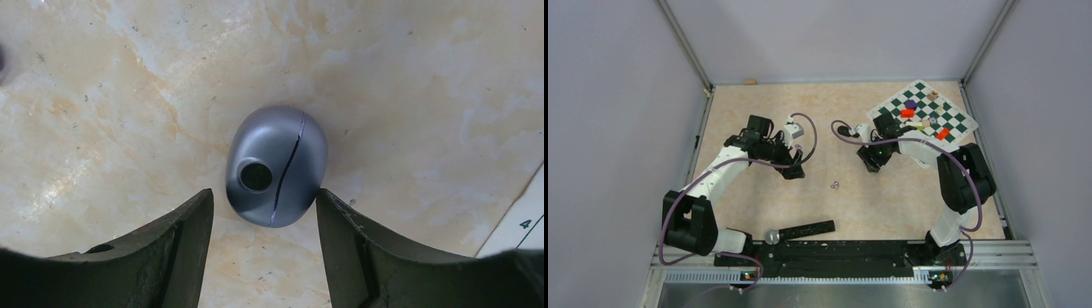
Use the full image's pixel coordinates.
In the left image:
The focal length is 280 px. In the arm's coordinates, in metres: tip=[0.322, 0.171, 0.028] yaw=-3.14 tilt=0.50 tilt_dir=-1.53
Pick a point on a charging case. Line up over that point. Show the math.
Charging case: at (277, 166)
Spot straight below the gripper: (264, 194)
Offset right in the image ~ 0.007 m
Offset up in the image ~ 0.022 m
Image right, in the arm's axes = (cos(yaw), sin(yaw)) = (cos(-3.14), sin(-3.14)) = (-1.000, -0.002)
Image up, in the arm's axes = (-sin(yaw), cos(yaw)) = (0.002, -1.000)
Move = offset right * image right + offset up * image up = 0.007 * (-1.000, -0.002) + 0.022 * (0.002, -1.000) = (-0.007, -0.022) m
Target = tip + move = (0.322, 0.171) + (-0.007, -0.022) = (0.315, 0.149) m
Distance to move = sqrt((-0.007)**2 + (-0.022)**2) = 0.023 m
Lined up to begin with (within 0.02 m)? 0.023 >= 0.02, so no
